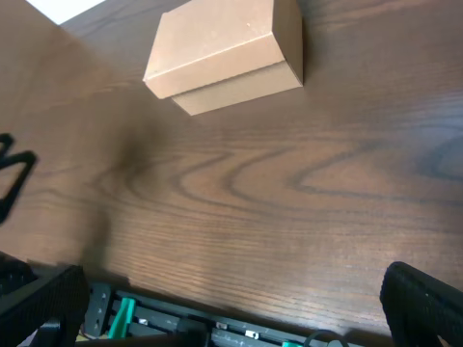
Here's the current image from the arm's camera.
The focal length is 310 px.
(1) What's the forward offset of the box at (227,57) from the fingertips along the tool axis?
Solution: Approx. 32.5 cm
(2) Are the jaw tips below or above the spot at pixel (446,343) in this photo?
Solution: Above
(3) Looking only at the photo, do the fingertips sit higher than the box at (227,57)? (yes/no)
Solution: No
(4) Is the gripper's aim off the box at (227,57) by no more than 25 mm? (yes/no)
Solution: No
